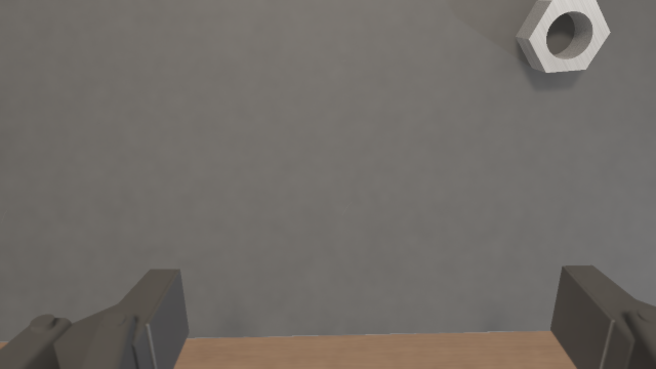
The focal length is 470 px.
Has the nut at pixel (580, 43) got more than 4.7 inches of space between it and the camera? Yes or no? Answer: Yes.
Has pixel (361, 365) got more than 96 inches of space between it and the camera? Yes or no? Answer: No.
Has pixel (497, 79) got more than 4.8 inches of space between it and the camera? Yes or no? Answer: Yes.
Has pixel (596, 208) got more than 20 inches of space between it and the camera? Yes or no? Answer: No.
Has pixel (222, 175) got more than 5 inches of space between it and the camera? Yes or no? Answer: Yes.
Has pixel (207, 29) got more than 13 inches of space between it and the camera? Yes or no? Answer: No.
